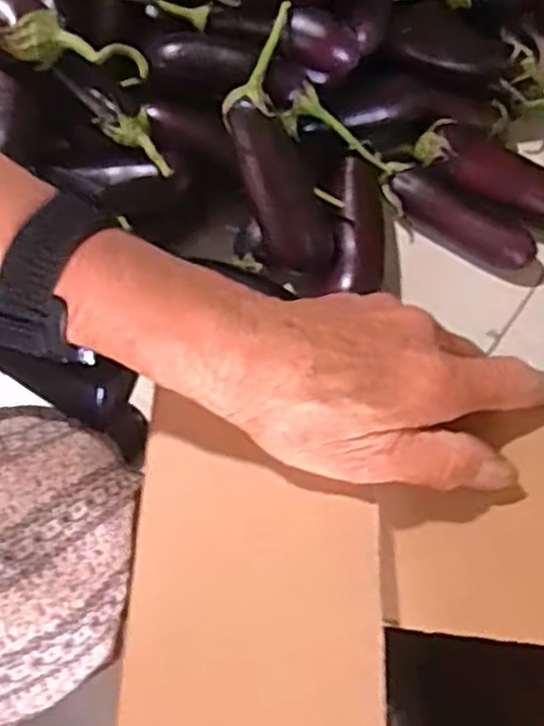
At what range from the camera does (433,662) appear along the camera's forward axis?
55.9 cm

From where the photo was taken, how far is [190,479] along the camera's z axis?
0.312 meters

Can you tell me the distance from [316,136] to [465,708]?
514 mm

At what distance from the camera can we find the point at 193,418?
32.3 centimetres

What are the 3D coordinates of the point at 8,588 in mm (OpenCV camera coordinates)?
(-86, 72, 262)

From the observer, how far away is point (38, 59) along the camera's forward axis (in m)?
0.660

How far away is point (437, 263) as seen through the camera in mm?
811

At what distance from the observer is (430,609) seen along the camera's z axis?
1.007 ft

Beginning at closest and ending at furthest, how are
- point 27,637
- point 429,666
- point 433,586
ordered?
point 27,637, point 433,586, point 429,666

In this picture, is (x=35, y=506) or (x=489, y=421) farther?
(x=489, y=421)

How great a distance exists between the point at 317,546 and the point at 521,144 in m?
0.706

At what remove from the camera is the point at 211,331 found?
0.915 feet

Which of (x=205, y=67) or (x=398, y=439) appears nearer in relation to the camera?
(x=398, y=439)

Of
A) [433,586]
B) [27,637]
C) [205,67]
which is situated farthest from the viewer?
[205,67]

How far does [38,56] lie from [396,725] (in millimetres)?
601

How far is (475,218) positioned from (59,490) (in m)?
0.628

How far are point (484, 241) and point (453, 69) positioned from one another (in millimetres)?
188

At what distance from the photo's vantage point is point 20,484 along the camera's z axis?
0.276m

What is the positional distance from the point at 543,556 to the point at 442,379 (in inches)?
3.30

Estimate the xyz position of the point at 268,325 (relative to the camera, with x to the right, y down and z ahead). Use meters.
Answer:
(-0.001, -0.015, 0.287)

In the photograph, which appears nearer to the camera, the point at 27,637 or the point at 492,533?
the point at 27,637

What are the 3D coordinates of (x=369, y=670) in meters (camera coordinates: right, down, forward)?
(0.034, 0.104, 0.278)

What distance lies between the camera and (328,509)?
300 millimetres
